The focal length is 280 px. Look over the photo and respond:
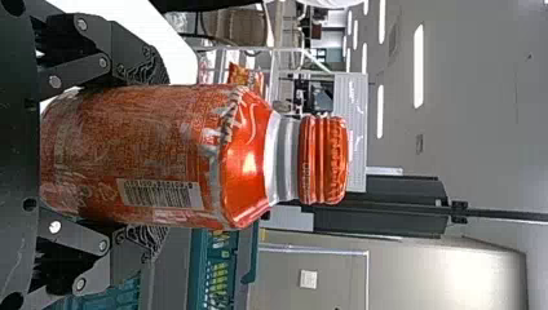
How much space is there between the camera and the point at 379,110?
6.154 meters

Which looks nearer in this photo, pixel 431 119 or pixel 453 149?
pixel 453 149

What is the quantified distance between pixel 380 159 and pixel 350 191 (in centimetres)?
459.3

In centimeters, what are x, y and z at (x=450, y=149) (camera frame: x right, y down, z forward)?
(200.6, -5.4, 316.2)

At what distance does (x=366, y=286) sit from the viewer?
1.999 meters

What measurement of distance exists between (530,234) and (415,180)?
1180mm

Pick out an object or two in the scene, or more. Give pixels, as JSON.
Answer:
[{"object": "red-orange bottle", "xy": [244, 168]}]

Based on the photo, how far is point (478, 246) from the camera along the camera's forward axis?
2.240 m

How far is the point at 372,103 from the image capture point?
662.6cm

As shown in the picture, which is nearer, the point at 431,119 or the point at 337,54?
the point at 431,119

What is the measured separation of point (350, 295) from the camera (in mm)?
2148

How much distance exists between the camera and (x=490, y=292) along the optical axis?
6.632 feet

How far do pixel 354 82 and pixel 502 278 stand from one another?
6.021ft

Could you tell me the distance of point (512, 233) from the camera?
2.153 meters

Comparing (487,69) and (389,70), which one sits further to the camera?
(389,70)

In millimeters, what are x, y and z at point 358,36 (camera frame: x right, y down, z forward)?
(2427, -3368, 8004)

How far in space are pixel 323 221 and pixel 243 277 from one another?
1103mm

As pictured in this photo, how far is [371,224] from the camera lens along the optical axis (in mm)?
1552
